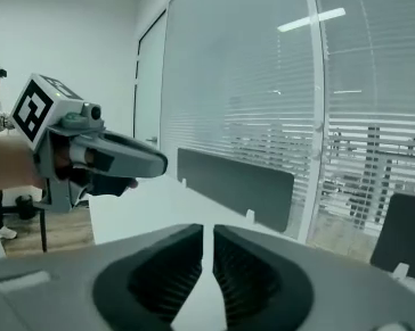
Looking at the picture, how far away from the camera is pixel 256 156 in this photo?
0.730 meters

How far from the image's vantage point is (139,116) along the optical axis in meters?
2.047

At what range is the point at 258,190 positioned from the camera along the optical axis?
0.695 m

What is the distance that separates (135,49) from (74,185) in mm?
2775

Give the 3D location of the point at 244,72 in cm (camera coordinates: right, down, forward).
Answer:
(17.7, -43.5, 72.2)

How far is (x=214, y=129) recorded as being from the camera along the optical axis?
0.919m

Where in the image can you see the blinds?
(413, 135)

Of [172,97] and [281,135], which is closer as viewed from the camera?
[281,135]

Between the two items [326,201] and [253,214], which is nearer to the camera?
[326,201]

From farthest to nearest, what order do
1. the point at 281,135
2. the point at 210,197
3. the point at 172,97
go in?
1. the point at 172,97
2. the point at 210,197
3. the point at 281,135

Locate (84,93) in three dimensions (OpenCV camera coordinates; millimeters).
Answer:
(-1685, -926, 1919)

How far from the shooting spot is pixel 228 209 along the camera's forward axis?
83.3 cm

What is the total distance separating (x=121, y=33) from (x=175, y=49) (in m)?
1.727

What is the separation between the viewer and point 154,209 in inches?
31.72

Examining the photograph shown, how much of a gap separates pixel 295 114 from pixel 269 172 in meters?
0.240

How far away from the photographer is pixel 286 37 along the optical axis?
53.4 centimetres

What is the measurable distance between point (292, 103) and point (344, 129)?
208 millimetres

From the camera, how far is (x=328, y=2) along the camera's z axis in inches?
14.79
